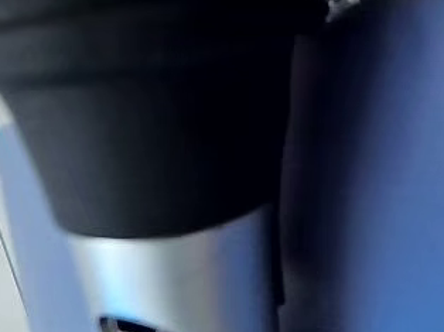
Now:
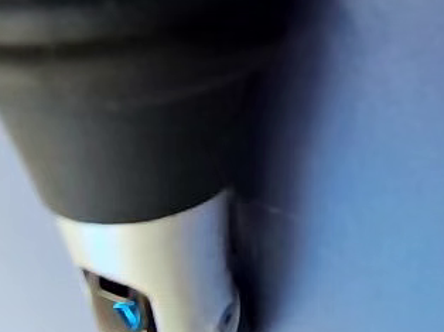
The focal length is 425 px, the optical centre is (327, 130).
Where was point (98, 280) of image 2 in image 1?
on the gripper
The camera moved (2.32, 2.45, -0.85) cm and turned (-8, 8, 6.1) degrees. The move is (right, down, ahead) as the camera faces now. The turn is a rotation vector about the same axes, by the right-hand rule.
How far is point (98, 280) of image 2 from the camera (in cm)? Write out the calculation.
Match in image 1: it moves with the camera, so can't triangulate
Depth by eye ≈ 8.9 cm
